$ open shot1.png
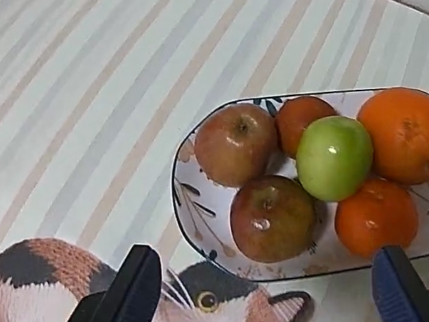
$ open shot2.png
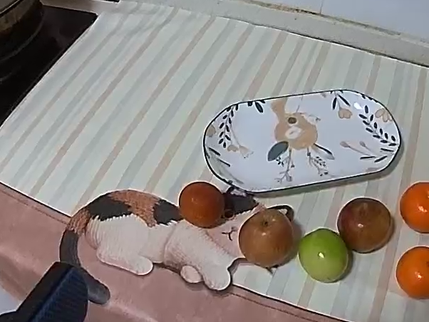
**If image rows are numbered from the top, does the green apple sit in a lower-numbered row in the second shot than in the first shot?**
no

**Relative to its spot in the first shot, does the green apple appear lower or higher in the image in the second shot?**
lower

